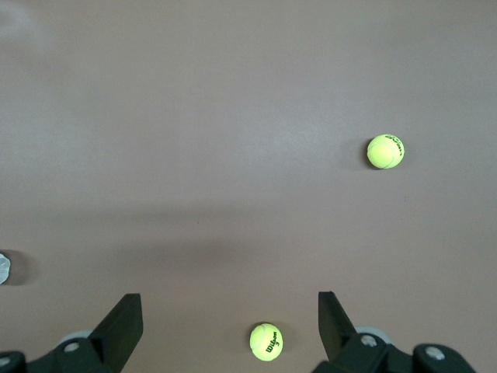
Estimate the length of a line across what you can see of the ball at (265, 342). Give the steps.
Physical size ≈ 6.6 cm
Opposite edges: (250, 342), (283, 342)
Size in the image = 283 - 250 = 33 px
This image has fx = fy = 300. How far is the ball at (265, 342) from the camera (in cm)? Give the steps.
Distance from the camera = focal length * physical size / size in the image = 300 * 6.6 / 33 = 60.0 cm
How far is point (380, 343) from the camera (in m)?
0.102
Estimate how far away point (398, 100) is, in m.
0.613
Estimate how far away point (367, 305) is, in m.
0.648
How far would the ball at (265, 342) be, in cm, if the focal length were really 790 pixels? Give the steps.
Distance from the camera = focal length * physical size / size in the image = 790 * 6.6 / 33 = 158.0 cm
